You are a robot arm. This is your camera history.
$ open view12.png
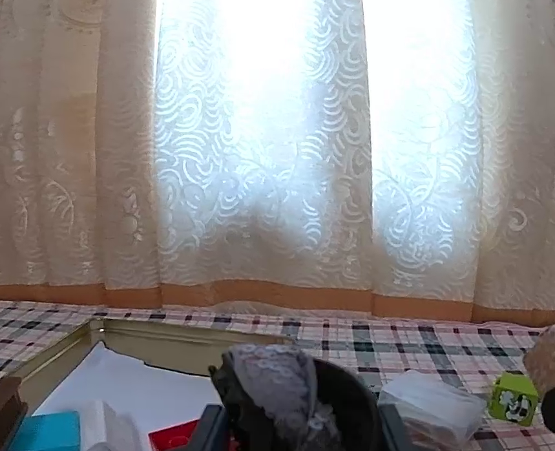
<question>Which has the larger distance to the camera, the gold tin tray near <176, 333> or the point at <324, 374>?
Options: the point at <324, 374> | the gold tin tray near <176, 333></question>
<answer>the gold tin tray near <176, 333></answer>
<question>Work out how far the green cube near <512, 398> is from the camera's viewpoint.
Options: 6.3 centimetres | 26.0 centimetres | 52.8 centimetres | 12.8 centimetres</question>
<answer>26.0 centimetres</answer>
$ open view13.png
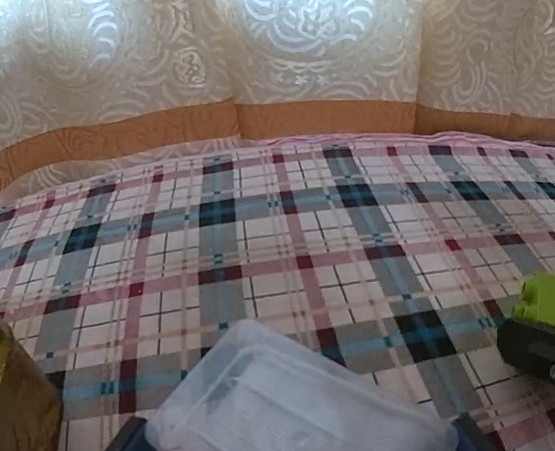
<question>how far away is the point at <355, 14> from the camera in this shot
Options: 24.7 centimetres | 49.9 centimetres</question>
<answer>24.7 centimetres</answer>
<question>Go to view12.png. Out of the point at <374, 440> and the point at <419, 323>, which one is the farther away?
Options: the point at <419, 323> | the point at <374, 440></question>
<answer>the point at <419, 323></answer>
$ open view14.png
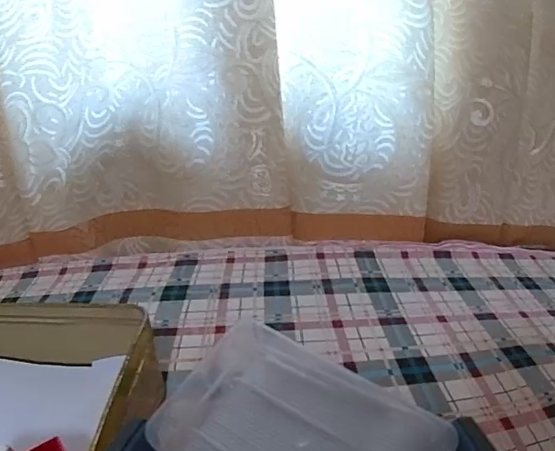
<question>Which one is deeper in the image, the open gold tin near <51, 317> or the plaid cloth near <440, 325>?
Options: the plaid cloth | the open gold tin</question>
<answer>the plaid cloth</answer>
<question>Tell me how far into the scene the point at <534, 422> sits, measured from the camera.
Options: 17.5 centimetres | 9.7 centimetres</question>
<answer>17.5 centimetres</answer>
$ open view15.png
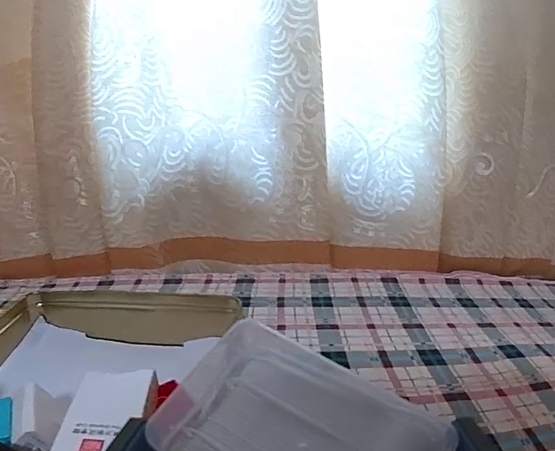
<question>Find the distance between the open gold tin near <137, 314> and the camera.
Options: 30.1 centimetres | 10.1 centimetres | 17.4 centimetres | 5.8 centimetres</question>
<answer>30.1 centimetres</answer>
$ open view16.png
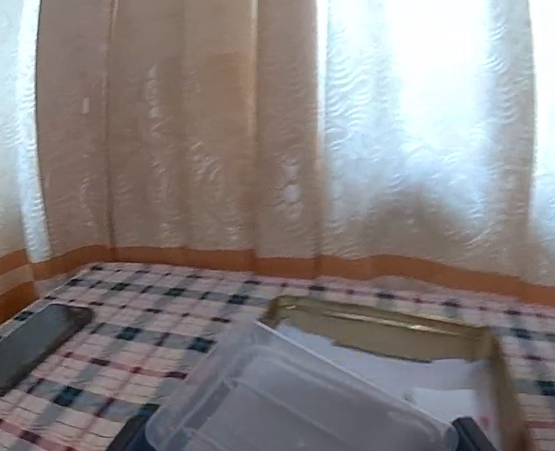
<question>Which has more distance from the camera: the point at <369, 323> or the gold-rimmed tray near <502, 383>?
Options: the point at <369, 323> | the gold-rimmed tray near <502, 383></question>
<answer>the point at <369, 323></answer>
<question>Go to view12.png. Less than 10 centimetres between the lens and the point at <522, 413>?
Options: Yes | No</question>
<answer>No</answer>
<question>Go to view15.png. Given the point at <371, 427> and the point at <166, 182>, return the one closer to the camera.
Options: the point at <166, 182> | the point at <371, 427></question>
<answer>the point at <371, 427></answer>
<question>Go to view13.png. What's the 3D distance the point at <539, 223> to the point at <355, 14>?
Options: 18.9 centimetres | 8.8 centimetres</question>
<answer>18.9 centimetres</answer>
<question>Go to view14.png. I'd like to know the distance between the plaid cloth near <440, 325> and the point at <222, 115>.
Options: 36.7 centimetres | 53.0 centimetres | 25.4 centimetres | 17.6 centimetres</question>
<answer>25.4 centimetres</answer>
